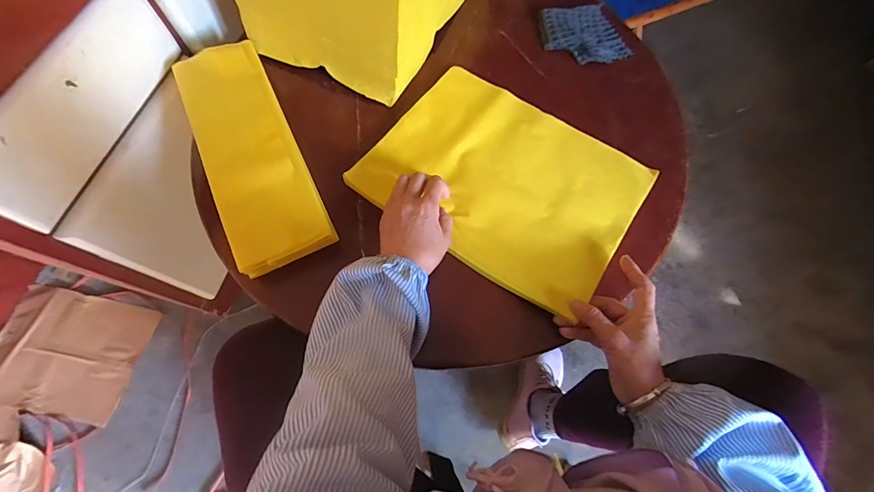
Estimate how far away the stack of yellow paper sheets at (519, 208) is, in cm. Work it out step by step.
Opposite edges: (390, 128), (615, 254)
Real span ≈ 36.2 cm
Span in the image = sqrt((615 - 390)^2 + (254 - 128)^2) = 258 px
Focal length ≈ 380 px
Depth = focal length * real span / span in the image = 380 * 36.2 / 258 = 53.3 cm
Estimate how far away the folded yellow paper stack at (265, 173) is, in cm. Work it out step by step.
Opposite edges: (200, 52), (292, 262)
Real span ≈ 31.0 cm
Span in the image = sqrt((292 - 200)^2 + (262 - 52)^2) = 229 px
Depth = focal length * real span / span in the image = 380 * 31.0 / 229 = 51.4 cm
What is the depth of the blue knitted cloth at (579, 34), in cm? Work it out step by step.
Opposite edges: (541, 41), (619, 34)
Real span ≈ 13.1 cm
Span in the image = sqrt((619 - 541)^2 + (41 - 34)^2) = 78 px
Depth = focal length * real span / span in the image = 380 * 13.1 / 78 = 63.8 cm
